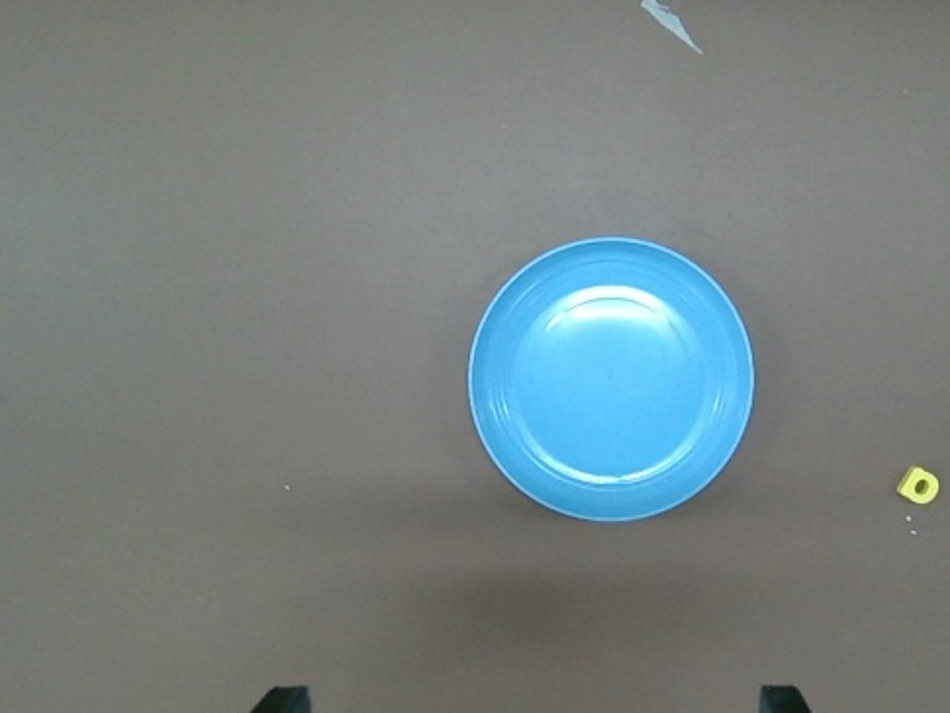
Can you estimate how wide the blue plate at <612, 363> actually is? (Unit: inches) Best guess: 7.8 inches.
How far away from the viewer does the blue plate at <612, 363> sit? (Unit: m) About 0.543 metres from the camera.
